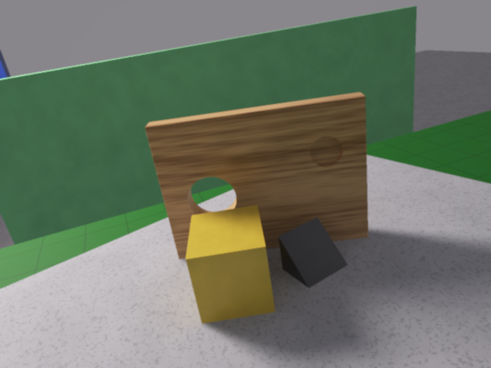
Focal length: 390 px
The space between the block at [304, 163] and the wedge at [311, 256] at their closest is 0.01 m.
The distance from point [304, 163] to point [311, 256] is 0.09 m.
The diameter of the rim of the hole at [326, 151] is 0.03 m.
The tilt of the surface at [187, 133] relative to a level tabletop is 90 degrees.
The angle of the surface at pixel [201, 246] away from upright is 90 degrees.
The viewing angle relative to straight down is 66 degrees.
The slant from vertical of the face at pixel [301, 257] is 46 degrees.
